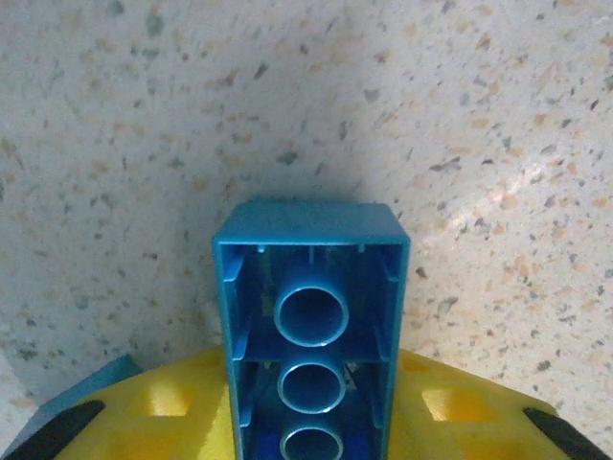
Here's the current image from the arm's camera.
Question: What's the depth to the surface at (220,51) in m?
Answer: About 0.071 metres

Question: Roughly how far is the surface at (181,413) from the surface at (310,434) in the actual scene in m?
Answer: About 0.031 metres

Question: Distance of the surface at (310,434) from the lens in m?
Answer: About 0.085 metres

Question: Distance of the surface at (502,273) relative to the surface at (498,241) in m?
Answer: About 0.009 metres

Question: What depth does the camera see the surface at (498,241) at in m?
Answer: About 0.088 metres

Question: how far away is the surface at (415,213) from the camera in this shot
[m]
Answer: About 0.085 metres

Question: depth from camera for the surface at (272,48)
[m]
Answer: About 0.071 metres

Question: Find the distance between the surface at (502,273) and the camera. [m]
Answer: About 0.091 metres

